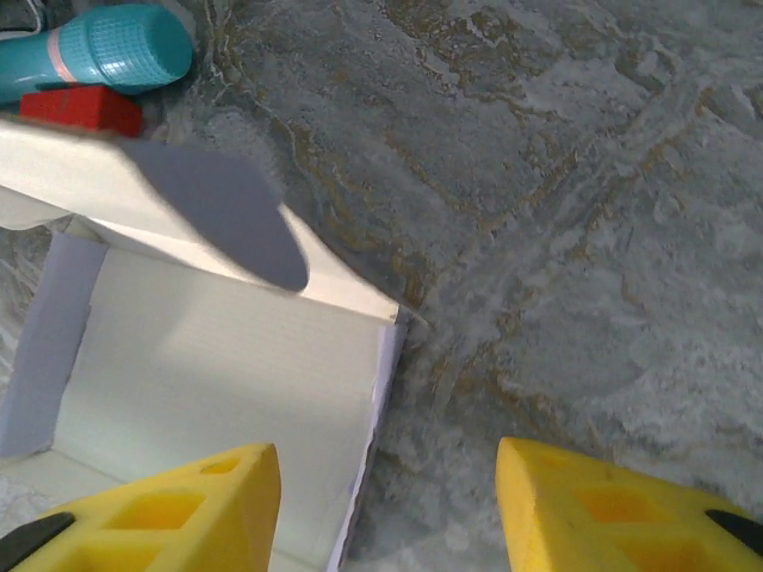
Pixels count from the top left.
the red block at (93, 107) left/right of gripper = left
fingertip-to-paper box at (173, 350) lateral offset (centimeters) = left 12
the paper box at (173, 350) forward separation from the fingertips along the gripper's pointing direction (centimeters) = 16
the red block at (93, 107) above/below tool axis (wrist cam) (centimeters) = up 5
